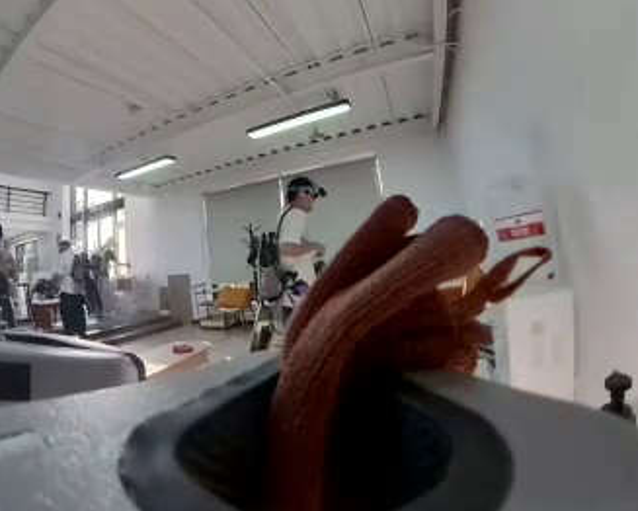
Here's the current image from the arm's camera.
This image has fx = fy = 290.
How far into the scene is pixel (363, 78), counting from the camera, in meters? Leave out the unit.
2.855

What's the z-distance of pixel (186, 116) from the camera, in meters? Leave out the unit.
3.066

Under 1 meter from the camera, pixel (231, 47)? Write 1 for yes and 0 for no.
0

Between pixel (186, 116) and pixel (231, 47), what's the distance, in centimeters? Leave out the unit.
128.1

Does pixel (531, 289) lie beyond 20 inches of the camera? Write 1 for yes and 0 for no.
1

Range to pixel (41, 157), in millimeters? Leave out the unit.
3274

